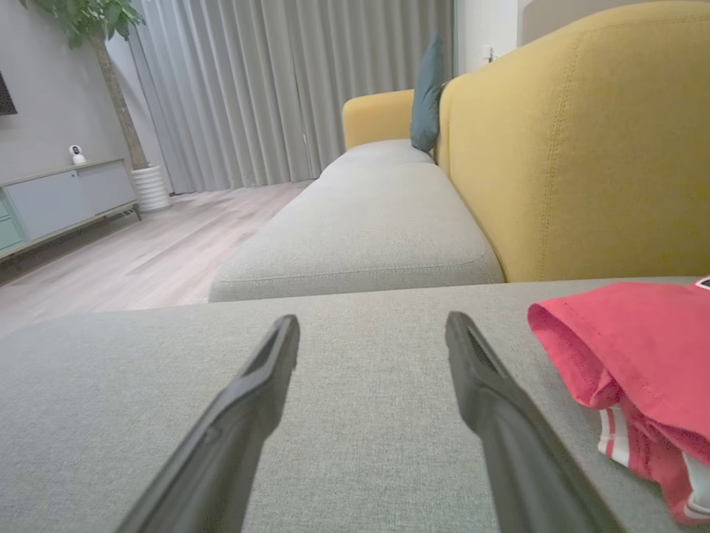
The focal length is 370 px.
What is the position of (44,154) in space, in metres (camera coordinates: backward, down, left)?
(-2.654, -0.797, 2.211)

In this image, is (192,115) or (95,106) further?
(192,115)

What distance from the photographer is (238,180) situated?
158.52 inches

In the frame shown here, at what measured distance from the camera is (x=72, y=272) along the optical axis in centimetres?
202.6

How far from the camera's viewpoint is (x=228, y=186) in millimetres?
4061

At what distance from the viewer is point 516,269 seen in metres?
0.614

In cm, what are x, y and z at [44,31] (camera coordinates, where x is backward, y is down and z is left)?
(-272.9, -171.5, 226.7)

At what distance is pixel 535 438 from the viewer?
65 mm

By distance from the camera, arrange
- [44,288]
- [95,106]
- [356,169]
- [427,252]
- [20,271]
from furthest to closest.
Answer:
[95,106], [20,271], [44,288], [356,169], [427,252]

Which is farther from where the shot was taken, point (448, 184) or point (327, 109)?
point (327, 109)

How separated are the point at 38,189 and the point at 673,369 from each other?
295.3 cm

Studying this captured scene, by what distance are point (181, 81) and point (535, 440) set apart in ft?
14.512

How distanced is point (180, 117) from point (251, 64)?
3.041 feet

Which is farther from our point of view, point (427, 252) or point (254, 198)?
point (254, 198)

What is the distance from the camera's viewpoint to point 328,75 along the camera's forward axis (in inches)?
139.77

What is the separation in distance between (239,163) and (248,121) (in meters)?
0.433

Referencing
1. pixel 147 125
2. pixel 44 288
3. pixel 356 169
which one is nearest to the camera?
pixel 356 169

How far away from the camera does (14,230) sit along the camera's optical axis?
2.070m

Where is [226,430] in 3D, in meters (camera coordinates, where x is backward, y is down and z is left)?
(-0.070, 0.032, 0.025)

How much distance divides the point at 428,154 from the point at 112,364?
71.92 inches

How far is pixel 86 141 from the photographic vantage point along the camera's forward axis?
303.7cm

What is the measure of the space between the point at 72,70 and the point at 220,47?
1231mm

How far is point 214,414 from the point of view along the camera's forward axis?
7.3 centimetres
